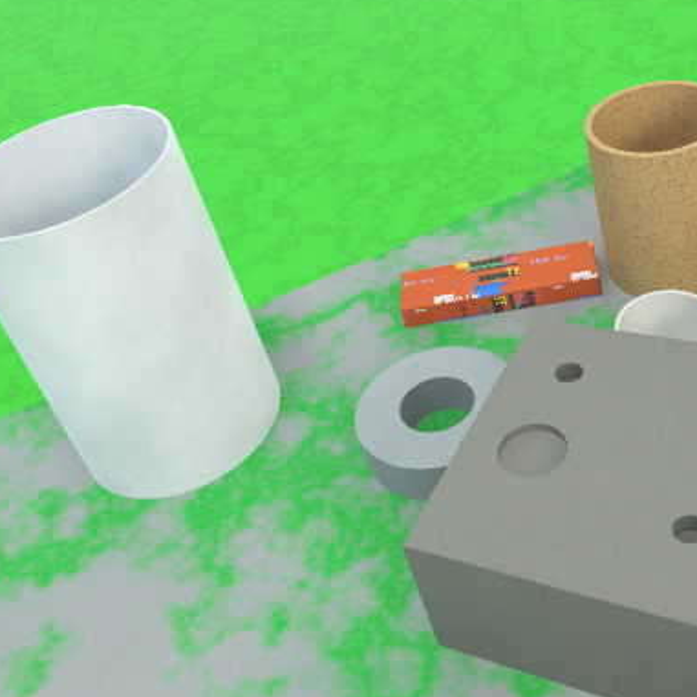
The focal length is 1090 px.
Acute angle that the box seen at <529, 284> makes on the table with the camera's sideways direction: 4°
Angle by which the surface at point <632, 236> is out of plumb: 1°
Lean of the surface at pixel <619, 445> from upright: 90°
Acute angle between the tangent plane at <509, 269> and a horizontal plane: 0°
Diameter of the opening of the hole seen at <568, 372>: 1cm
